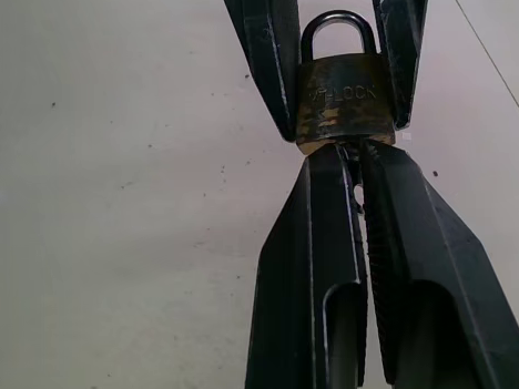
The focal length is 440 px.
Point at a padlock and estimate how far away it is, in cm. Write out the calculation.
Pixel: (344, 101)
Endpoints: (299, 85), (384, 74)
Size in the image = sqrt((384 - 299)**2 + (85 - 74)**2) = 86 px
Physical size ~ 2.0 cm
Distance = focal length * physical size / size in the image = 440 * 2.0 / 86 = 10.2 cm
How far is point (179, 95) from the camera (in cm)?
22.0
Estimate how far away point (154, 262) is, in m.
0.18
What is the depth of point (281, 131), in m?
0.10
